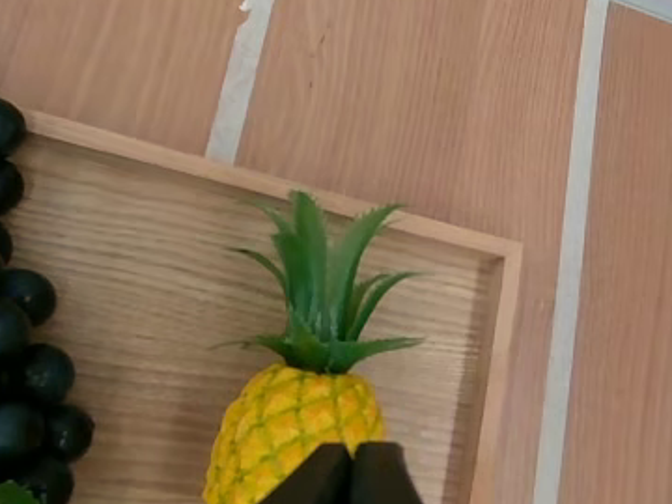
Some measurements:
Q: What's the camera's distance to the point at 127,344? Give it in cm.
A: 28.0 cm
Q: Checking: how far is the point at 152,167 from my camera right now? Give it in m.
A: 0.285 m
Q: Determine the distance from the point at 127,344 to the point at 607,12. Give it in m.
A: 0.284 m
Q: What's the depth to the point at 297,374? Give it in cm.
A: 24.2 cm
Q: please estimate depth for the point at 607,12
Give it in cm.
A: 36.6 cm
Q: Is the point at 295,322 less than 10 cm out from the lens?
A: no
